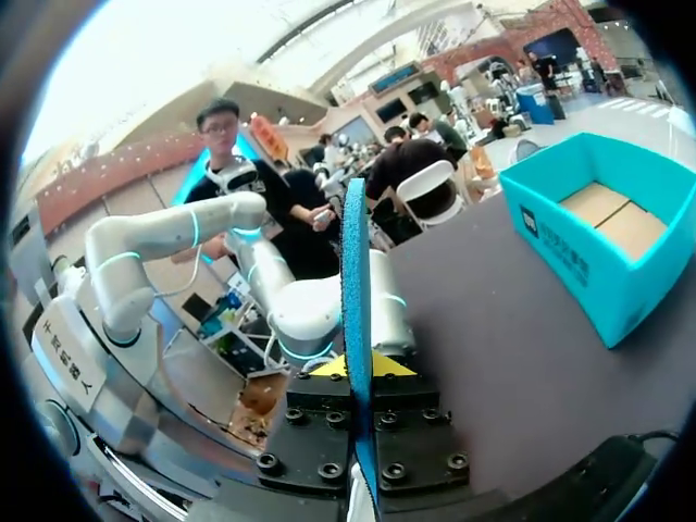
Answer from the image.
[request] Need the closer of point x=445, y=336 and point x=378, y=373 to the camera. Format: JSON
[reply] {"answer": "point x=378, y=373"}
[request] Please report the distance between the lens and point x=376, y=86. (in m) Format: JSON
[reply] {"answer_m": 5.205}
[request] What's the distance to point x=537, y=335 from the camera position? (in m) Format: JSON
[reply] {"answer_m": 0.249}
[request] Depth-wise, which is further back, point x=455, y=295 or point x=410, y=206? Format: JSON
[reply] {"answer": "point x=410, y=206"}
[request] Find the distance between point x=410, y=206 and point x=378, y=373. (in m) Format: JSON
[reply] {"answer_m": 1.613}
